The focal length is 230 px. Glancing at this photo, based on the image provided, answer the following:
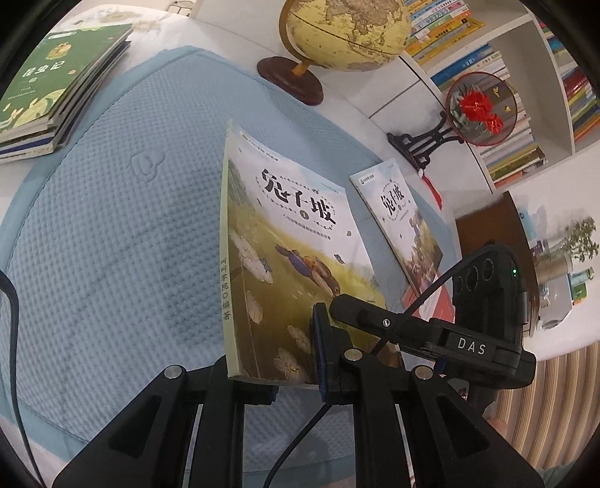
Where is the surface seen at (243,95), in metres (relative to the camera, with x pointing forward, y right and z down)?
(0.236, -0.068, -0.192)

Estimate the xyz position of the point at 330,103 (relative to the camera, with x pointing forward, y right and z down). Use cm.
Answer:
(37.7, 6.4, -28.3)

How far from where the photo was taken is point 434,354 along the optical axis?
0.281 ft

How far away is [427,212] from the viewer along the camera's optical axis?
0.454m

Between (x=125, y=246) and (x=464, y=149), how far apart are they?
2.302 feet

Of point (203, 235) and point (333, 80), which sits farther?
point (333, 80)

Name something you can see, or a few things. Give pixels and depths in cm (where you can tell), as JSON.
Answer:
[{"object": "wooden stand", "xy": [282, 76], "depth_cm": 28.8}, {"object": "round fan ornament", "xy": [477, 109]}, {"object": "light blue quilted mat", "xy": [105, 233], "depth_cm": 11.9}]

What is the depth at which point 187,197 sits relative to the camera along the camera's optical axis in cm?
16.5

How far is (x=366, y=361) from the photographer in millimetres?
71

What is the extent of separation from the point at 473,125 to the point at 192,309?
627 mm

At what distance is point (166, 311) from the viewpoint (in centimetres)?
13.3

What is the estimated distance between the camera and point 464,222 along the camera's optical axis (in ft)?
2.168

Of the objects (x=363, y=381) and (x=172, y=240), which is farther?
(x=172, y=240)

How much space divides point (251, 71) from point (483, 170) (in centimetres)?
65.7

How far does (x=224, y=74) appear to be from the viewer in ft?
0.754

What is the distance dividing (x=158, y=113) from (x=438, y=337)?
10.93 inches

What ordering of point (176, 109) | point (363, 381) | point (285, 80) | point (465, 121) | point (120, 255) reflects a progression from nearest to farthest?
point (363, 381)
point (120, 255)
point (176, 109)
point (285, 80)
point (465, 121)

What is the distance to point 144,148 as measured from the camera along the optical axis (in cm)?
15.0
